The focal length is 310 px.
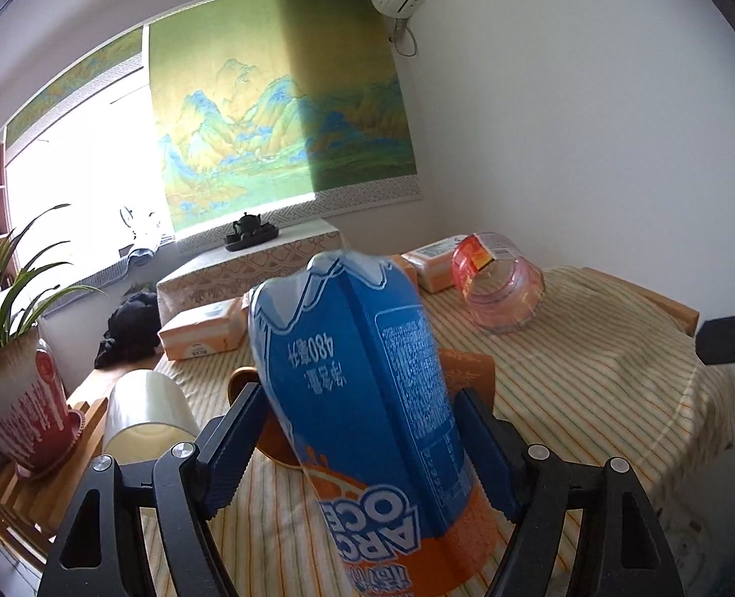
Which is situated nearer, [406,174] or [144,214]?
[406,174]

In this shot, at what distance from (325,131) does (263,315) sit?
168.6 cm

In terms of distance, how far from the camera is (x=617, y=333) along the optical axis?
217mm

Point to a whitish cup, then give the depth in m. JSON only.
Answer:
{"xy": [145, 414], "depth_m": 0.130}

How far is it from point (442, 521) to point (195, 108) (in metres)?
1.891

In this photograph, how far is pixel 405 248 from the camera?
181.6 centimetres

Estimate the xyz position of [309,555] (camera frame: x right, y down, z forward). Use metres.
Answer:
(-0.028, 0.128, 0.112)

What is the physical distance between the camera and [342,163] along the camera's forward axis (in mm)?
1576

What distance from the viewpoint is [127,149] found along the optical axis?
167.1 cm

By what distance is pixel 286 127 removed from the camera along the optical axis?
4.713 feet

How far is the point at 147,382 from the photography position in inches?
6.67

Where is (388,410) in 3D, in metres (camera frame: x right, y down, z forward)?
(0.006, 0.031, 0.080)

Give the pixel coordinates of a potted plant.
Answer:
(20, 409)

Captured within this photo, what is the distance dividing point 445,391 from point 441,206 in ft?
5.765

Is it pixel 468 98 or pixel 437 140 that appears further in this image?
pixel 437 140

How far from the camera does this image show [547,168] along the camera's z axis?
865 mm

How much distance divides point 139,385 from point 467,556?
21.2cm

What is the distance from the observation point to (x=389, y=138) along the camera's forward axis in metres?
1.585

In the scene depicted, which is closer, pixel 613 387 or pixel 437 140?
pixel 613 387
